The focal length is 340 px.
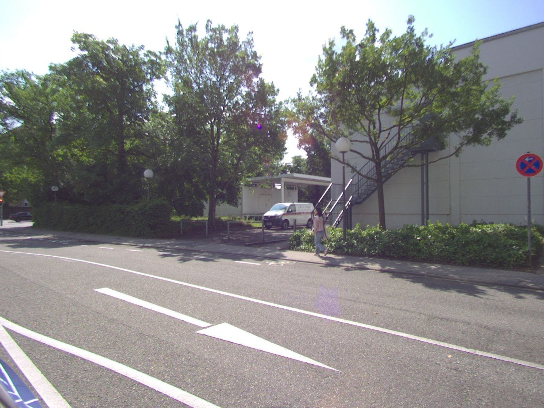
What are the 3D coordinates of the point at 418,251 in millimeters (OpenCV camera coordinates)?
(4288, 1340, 9952)

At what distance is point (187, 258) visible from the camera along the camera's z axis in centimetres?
1138

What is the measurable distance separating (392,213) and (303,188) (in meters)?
36.8

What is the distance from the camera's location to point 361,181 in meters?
18.2

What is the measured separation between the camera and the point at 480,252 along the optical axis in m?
8.88

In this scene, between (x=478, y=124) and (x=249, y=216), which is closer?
(x=478, y=124)

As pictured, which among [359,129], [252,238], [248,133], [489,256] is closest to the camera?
[489,256]

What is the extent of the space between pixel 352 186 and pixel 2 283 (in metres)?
15.6

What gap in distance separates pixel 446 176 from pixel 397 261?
7.81m

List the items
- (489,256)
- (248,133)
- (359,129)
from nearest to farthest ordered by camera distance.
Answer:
(489,256) → (359,129) → (248,133)

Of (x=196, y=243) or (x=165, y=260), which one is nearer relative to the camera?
(x=165, y=260)

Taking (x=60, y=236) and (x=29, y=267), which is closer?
(x=29, y=267)

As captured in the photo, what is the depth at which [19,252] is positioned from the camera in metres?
13.3

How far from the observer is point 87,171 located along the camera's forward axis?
23.4 meters

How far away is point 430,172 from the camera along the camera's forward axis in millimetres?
15853

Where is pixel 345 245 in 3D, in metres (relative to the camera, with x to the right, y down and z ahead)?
(2.52, 1.37, 11.60)

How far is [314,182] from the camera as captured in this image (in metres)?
39.7

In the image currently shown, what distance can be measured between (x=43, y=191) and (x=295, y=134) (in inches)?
1282

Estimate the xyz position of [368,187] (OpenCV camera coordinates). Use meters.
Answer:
(5.17, -0.89, 18.22)

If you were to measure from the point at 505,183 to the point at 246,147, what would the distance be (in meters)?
13.6

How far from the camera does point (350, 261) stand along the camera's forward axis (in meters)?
9.99

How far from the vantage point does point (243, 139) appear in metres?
20.5

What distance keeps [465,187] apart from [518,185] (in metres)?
1.95
